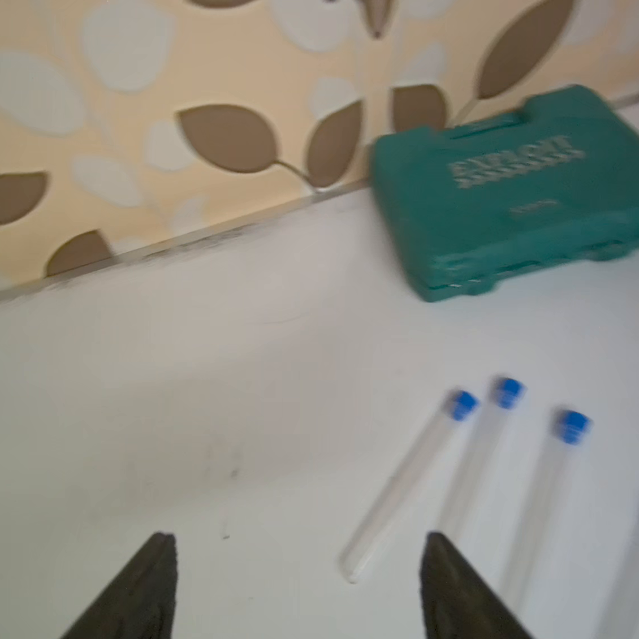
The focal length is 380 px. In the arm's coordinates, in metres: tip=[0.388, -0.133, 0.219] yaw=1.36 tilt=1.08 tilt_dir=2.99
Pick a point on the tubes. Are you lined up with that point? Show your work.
Tubes: pixel (397, 487)
Spot straight below the gripper: (332, 594)
Gap right in the picture ~ 0.054 m
Gap up in the picture ~ 0.065 m
Picture right, in the arm's axes = (cos(yaw), sin(yaw)) = (cos(1.36), sin(1.36)) = (0.209, 0.978)
Picture up, in the arm's axes = (-sin(yaw), cos(yaw)) = (-0.978, 0.209)
Move = gap right * picture right + gap up * picture up = 0.054 * (0.209, 0.978) + 0.065 * (-0.978, 0.209) = (-0.052, 0.066) m
Goal = tip + move = (0.388, -0.133) + (-0.052, 0.066) = (0.336, -0.067) m
Distance to move = sqrt((-0.052)**2 + 0.066**2) = 0.084 m
Lined up (within 0.02 m)? 0.084 >= 0.02, so no
